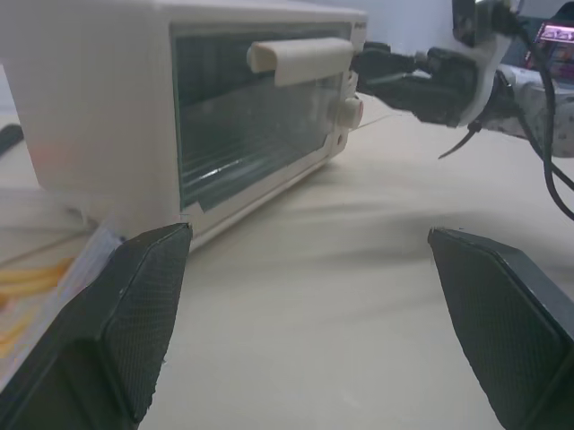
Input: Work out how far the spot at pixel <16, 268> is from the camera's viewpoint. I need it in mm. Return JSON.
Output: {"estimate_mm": 258}
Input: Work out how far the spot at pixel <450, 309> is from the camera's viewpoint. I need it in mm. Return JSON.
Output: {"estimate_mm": 90}
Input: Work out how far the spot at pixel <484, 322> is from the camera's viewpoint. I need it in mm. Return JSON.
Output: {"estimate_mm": 74}
